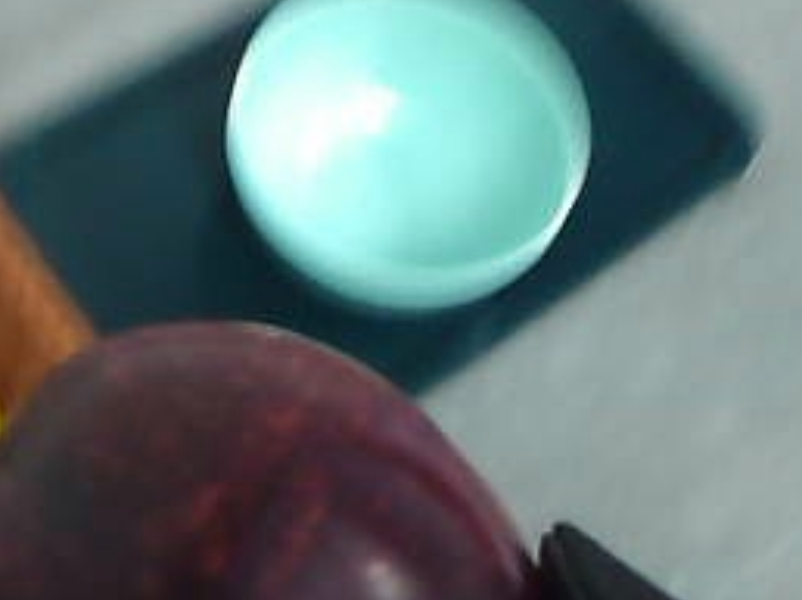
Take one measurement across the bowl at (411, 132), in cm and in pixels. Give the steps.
Physical span ≈ 12.1 cm
Edges: (243, 55), (565, 216)
Span in pixels = √((565 - 243)² + (216 - 55)²) = 360 px
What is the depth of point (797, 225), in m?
0.538
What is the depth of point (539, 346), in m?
0.509
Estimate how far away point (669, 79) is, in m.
0.557
